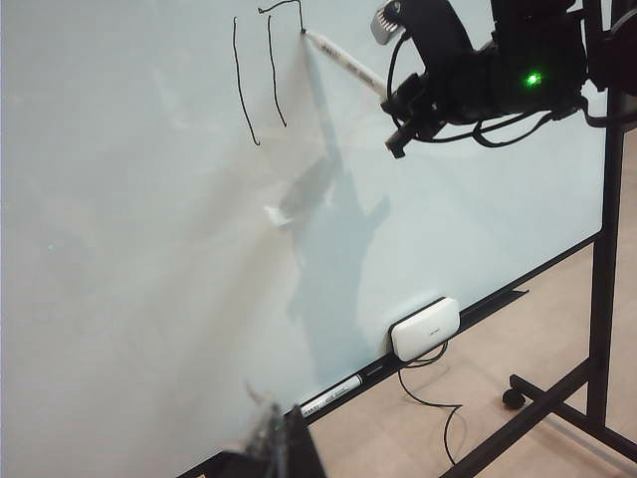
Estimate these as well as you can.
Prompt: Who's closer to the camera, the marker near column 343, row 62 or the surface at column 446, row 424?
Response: The marker near column 343, row 62 is closer to the camera.

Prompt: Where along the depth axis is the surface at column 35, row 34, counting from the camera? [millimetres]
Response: Depth: 387 mm.

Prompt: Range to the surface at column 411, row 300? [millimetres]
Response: Roughly 711 mm from the viewpoint.

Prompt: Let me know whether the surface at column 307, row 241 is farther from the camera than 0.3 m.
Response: yes

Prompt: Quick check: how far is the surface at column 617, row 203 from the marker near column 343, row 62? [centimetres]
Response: approx 70.8 cm

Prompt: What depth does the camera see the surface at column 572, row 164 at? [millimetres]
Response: 839 mm from the camera.

